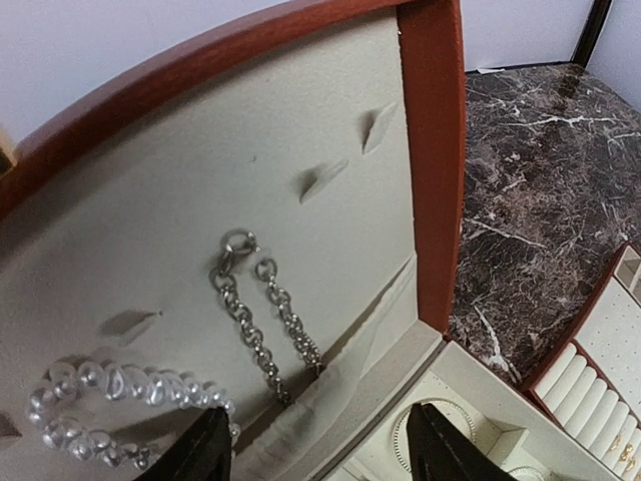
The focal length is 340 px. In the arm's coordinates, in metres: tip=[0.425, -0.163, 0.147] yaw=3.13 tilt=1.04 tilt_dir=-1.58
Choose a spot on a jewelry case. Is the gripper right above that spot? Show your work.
Jewelry case: pixel (303, 125)
Spot straight below the gripper: (322, 434)
Error right in the picture ≈ -0.001 m
Error up in the picture ≈ 0.055 m
Picture right, in the arm's axes = (cos(yaw), sin(yaw)) = (cos(3.13), sin(3.13)) = (-1.000, 0.012)
Picture up, in the arm's axes = (-sin(yaw), cos(yaw)) = (-0.012, -1.000)
Move = error right × picture right + error up × picture up = -0.001 × (-1.000, 0.012) + 0.055 × (-0.012, -1.000) = (0.000, -0.055) m
New position = tip + move = (0.425, -0.163) + (0.000, -0.055) = (0.425, -0.218) m
Distance to move = √(0.000² + (-0.055)²) = 0.055 m
Lined up (within 0.02 m)? 0.055 ≥ 0.02, so no
